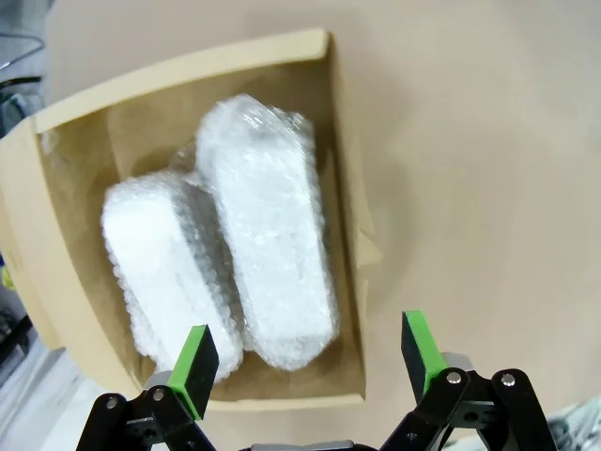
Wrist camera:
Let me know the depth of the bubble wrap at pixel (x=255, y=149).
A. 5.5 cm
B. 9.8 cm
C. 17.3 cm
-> C. 17.3 cm
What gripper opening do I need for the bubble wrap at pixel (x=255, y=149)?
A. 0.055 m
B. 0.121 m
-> A. 0.055 m
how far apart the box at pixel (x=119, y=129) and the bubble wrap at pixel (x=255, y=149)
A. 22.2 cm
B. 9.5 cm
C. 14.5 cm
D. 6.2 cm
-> C. 14.5 cm
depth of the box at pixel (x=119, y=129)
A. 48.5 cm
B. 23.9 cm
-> B. 23.9 cm
